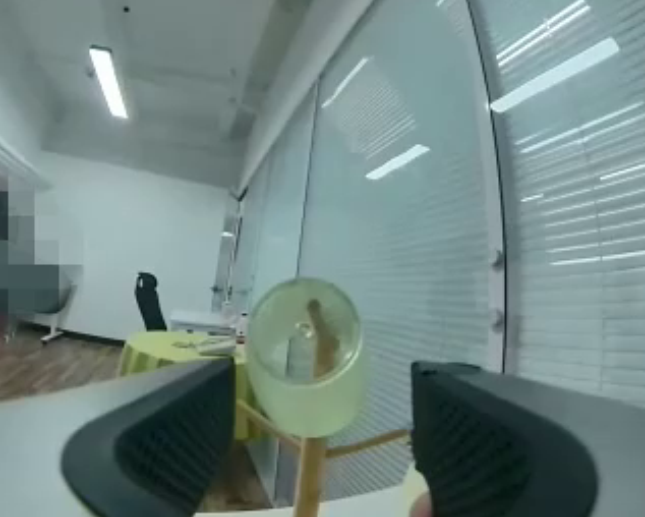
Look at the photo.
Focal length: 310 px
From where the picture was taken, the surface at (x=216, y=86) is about 3.04 meters away.
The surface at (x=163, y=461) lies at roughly 0.07 meters from the camera.
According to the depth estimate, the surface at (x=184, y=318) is 2.39 meters from the camera.
